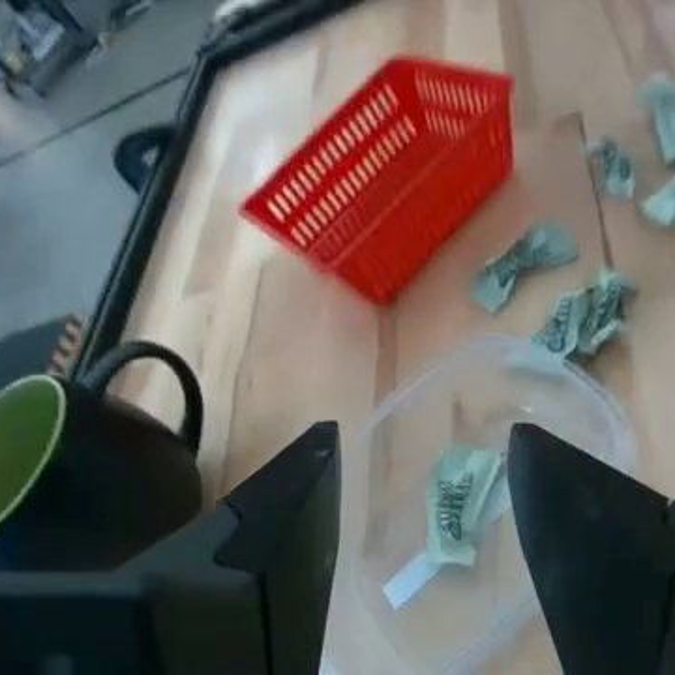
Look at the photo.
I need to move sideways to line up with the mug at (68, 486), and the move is 14 cm to the left.
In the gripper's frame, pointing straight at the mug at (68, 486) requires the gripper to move down.
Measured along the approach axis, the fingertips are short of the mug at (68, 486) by 13 cm.
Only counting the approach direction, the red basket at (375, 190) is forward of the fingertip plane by 33 cm.
